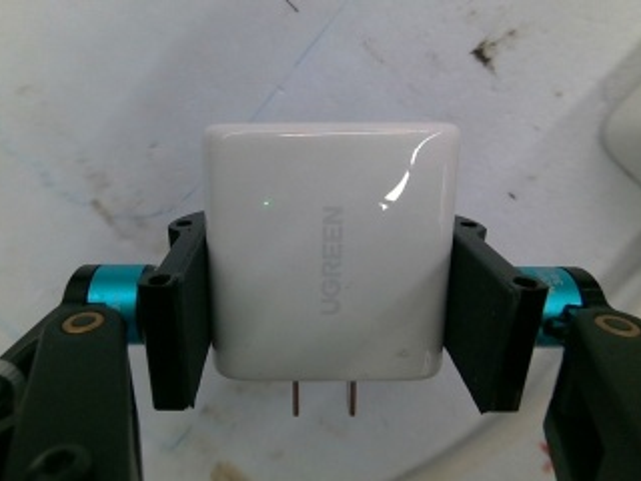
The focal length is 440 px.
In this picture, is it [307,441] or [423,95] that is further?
[307,441]

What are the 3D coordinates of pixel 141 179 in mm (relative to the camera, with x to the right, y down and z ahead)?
(-57, -19, 134)

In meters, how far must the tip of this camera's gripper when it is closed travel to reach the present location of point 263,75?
0.062

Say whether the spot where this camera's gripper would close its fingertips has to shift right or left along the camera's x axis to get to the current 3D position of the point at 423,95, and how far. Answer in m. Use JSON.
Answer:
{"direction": "right", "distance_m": 0.031}

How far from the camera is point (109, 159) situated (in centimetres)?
13.2

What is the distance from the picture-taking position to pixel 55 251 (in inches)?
5.40

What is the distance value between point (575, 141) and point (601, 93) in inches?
0.60

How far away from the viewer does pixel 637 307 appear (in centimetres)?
13.5

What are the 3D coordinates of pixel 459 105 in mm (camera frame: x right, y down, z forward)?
(41, -41, 134)

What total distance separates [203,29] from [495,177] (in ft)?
0.326

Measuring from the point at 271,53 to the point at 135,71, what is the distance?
0.138 ft

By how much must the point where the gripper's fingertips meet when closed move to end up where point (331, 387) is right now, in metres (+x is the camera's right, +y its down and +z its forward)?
(0.004, 0.043, 0.036)

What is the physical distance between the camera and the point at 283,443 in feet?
0.504

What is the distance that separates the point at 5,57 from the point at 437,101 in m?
0.133

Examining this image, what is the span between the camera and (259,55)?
0.129 metres

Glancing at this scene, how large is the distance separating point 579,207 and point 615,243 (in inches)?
0.67

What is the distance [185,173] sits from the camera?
0.134 meters

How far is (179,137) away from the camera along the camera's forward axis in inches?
5.20

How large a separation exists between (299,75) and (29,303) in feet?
0.387

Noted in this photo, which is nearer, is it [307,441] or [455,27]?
[455,27]

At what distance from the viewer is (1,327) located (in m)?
0.141

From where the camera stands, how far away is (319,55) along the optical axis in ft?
0.425

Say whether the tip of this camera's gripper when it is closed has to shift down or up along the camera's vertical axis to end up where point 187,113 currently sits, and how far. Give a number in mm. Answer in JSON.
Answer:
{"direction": "up", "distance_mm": 47}

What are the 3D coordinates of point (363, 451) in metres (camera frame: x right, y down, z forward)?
(0.015, 0.075, 0.155)
